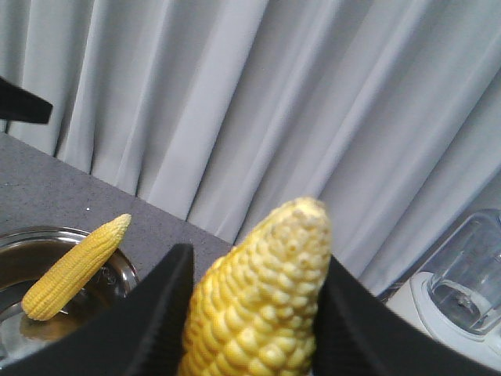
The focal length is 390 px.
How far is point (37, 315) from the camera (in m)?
0.53
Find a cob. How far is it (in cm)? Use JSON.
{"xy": [253, 309], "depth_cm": 9.1}
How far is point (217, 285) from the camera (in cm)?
9.8
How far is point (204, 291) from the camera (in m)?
0.10
